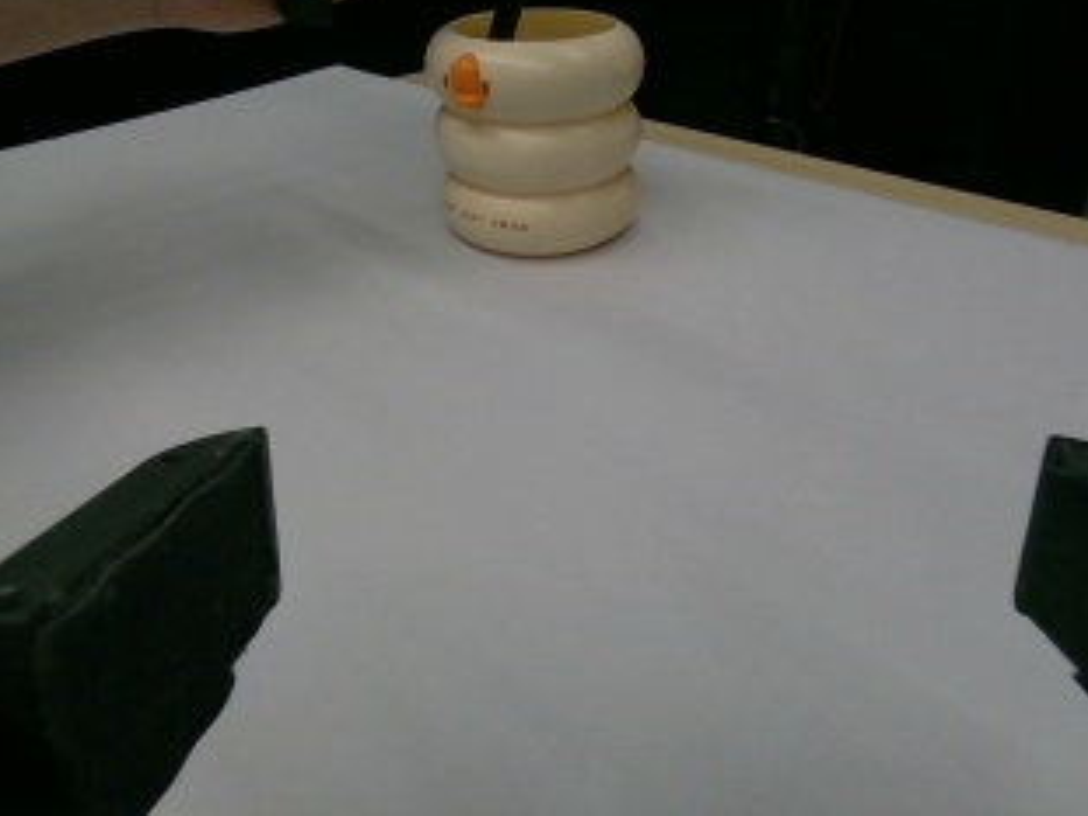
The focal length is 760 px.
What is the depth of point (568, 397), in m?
0.289
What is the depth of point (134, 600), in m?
0.063
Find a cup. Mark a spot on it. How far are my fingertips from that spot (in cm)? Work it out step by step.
Where the fingertips would meet: pixel (628, 454), depth ≈ 11.2 cm
Cup: pixel (537, 113), depth ≈ 33.1 cm
Ahead = object depth − fingertip depth = 33.1 − 11.2 = 21.9 cm
Right of the fingertips ≈ -2.2 cm
Down from the fingertips ≈ -13.2 cm
Total distance = √(ahead² + right² + down²) = √(21.9² + (-2.2)² + (-13.2)²) = 25.7 cm
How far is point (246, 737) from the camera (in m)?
0.183
